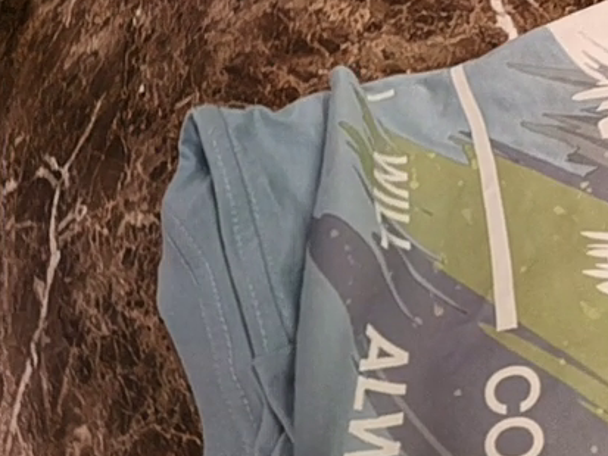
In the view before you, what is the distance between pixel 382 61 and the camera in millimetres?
188

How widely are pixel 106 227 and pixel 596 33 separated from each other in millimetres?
206

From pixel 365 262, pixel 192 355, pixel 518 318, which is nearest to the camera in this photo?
pixel 518 318

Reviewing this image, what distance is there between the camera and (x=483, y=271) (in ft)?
0.425

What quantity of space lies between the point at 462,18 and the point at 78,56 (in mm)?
215

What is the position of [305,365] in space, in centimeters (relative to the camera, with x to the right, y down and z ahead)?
(0.0, 3.7, 13.1)

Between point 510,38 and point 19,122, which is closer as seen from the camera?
point 510,38

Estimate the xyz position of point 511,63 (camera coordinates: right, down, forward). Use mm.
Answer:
(69, -54, 152)

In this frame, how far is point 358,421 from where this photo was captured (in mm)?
119

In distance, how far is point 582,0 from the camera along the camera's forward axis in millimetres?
164

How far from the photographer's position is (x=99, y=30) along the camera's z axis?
10.53 inches

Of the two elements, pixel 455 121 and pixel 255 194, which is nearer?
pixel 455 121

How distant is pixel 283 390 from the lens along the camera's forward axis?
0.142 meters

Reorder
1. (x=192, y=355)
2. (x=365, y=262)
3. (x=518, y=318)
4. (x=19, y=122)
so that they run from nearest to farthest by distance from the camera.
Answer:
1. (x=518, y=318)
2. (x=365, y=262)
3. (x=192, y=355)
4. (x=19, y=122)

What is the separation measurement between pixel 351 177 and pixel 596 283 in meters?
0.080

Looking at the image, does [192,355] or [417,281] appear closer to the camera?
[417,281]

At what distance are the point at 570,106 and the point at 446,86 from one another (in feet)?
0.142

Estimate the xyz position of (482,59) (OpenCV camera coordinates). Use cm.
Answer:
(6.1, -5.7, 15.8)

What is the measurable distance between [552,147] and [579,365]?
0.063m

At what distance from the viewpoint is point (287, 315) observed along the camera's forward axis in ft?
0.503

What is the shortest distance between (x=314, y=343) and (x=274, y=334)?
2.3cm

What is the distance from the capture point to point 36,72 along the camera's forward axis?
281mm

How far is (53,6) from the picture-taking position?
30.4 centimetres
